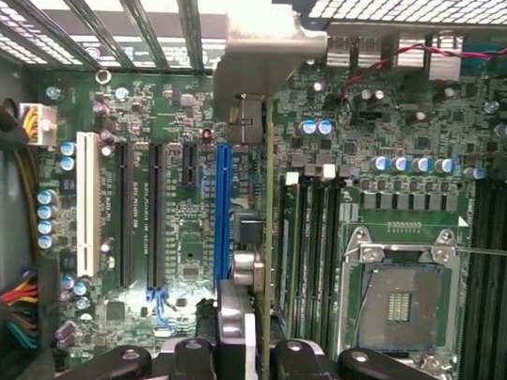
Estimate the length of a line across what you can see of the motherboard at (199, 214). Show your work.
True span: about 27.0 cm
Opposite edges: (38, 212), (471, 218)
Span in pixels = sqrt((471 - 38)^2 + (218 - 212)^2) = 433 px
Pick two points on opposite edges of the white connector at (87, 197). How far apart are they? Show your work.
True span: about 8.4 cm
Opposite edges: (87, 132), (89, 275)
Span in pixels = sqrt((89 - 87)^2 + (275 - 132)^2) = 143 px
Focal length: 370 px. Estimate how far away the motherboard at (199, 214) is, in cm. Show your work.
Depth = focal length * true span / span in pixels = 370 * 27.0 / 433 = 23.1 cm
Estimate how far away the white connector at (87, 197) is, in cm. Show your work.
Depth = focal length * true span / span in pixels = 370 * 8.4 / 143 = 21.7 cm
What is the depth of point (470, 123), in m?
0.229
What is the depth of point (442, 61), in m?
0.197
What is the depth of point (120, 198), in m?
0.229
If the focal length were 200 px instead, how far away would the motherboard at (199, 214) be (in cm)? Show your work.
Depth = focal length * true span / span in pixels = 200 * 27.0 / 433 = 12.5 cm
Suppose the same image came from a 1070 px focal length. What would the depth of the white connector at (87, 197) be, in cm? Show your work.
Depth = focal length * true span / span in pixels = 1070 * 8.4 / 143 = 62.9 cm
